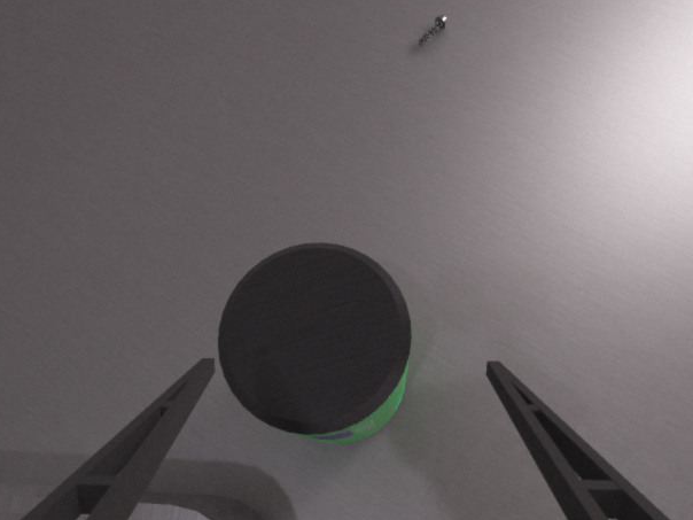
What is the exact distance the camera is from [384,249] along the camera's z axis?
321 millimetres

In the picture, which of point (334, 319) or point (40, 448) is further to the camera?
point (40, 448)

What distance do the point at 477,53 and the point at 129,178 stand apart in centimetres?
25.9

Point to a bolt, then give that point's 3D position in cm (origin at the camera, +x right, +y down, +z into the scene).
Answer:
[434,29], at (6.3, -16.5, 37.1)

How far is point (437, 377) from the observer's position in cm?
29.0

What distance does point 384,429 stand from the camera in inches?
11.11

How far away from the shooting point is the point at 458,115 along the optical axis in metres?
0.351

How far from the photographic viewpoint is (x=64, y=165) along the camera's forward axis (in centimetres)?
36.3

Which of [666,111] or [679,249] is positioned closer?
[679,249]

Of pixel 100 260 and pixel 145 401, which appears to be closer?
pixel 145 401

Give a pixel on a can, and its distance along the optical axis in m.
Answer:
[317,342], 0.191 m

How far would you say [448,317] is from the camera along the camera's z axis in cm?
30.2

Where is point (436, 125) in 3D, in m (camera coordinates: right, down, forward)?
(0.061, -0.091, 0.350)

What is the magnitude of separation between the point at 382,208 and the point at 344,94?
9.3 cm

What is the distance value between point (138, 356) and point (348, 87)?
0.226 meters

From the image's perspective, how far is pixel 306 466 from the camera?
27.9cm

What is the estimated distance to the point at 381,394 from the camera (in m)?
0.184

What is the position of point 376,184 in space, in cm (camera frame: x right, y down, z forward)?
(2.0, -4.9, 33.8)

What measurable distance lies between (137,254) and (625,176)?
0.314 m
